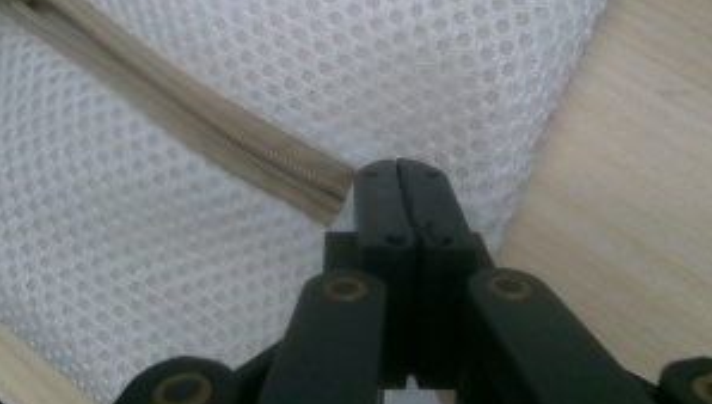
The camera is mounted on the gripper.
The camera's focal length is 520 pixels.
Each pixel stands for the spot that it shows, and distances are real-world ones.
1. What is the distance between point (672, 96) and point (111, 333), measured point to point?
13.6 centimetres.
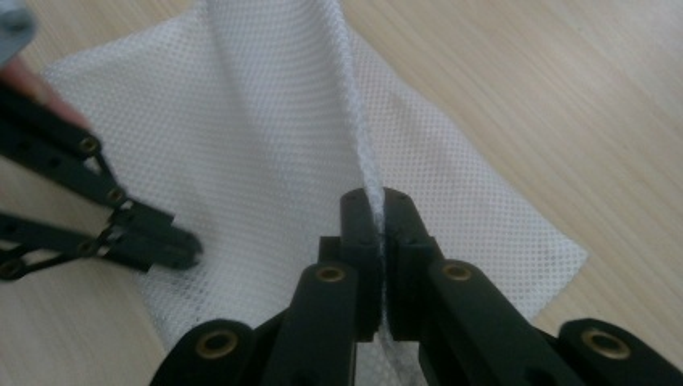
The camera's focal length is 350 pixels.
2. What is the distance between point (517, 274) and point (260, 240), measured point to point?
14.5 centimetres.
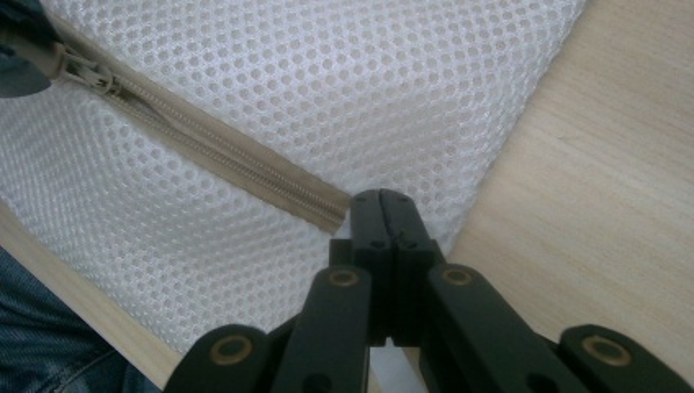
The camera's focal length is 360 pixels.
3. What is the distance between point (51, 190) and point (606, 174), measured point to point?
19.3 centimetres.
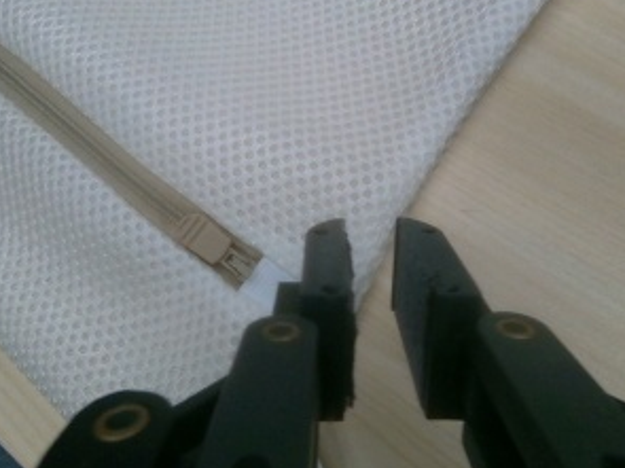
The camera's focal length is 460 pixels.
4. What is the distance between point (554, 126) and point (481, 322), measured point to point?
9.9 centimetres.
